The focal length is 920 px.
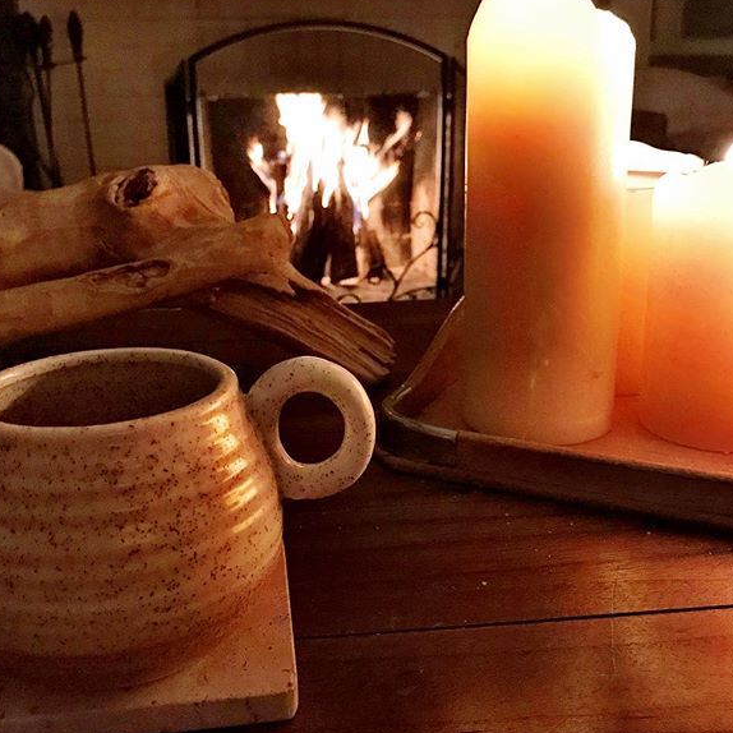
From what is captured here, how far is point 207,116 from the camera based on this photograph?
1616mm

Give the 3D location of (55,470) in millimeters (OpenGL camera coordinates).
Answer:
(-103, -34, -306)

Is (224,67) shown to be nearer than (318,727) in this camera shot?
No

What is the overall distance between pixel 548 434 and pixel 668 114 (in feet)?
4.76

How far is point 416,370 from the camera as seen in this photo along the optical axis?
1.93 ft

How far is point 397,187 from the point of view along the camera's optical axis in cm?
172

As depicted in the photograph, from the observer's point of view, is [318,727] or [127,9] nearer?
[318,727]

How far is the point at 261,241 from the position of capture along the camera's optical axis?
24.8 inches

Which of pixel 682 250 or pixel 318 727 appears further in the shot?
pixel 682 250

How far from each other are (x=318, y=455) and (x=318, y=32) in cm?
128

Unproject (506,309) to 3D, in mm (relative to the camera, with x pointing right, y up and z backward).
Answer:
(78, 32, -514)

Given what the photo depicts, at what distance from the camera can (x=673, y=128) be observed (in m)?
1.78

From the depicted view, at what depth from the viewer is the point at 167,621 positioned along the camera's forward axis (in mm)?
317

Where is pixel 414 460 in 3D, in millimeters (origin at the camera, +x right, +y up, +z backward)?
(28, -54, -536)

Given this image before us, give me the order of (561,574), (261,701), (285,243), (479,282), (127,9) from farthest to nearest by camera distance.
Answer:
(127,9) → (285,243) → (479,282) → (561,574) → (261,701)

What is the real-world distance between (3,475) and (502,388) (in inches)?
11.6

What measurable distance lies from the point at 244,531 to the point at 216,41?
1.48 meters

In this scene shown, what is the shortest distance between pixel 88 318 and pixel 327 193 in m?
1.13

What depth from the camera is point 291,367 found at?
370mm

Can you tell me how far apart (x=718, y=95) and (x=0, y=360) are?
153 cm

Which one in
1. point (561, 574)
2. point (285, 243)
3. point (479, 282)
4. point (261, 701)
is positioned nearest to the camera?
point (261, 701)

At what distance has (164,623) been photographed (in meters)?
0.32

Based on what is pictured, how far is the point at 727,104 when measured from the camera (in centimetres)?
180
